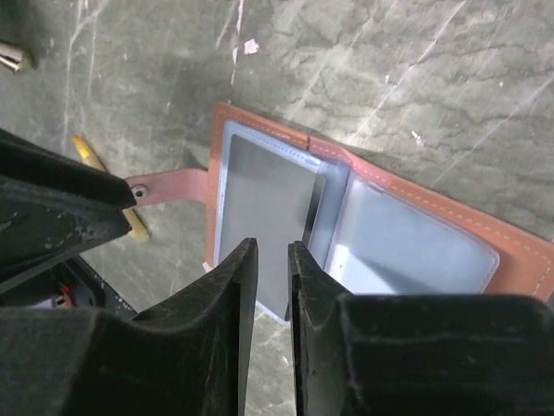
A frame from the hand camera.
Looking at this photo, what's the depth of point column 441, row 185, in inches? 5.2 inches.
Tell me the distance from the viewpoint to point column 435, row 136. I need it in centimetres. 12.7 centimetres.
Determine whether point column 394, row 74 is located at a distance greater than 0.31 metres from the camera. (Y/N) N.
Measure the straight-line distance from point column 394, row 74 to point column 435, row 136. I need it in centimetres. 2.6 centimetres.
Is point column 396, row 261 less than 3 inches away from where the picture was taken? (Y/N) N.
